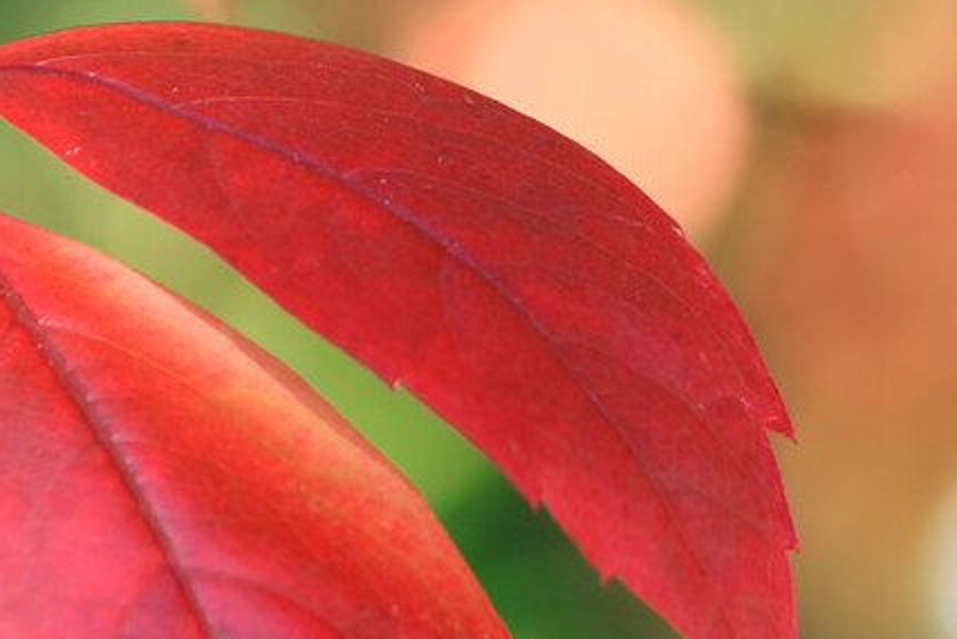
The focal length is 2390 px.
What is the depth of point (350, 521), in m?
0.17
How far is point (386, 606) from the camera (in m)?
0.17
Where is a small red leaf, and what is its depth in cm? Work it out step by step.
Pixel: (467, 297)
Edges: (70, 32), (790, 579)
Span in the image = sqrt((790 - 70)**2 + (579 - 32)**2) = 904 px
Real span ~ 6.7 cm
Depth = focal length * real span / span in the image = 2390 * 6.7 / 904 = 17.7 cm
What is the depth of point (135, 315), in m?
0.18
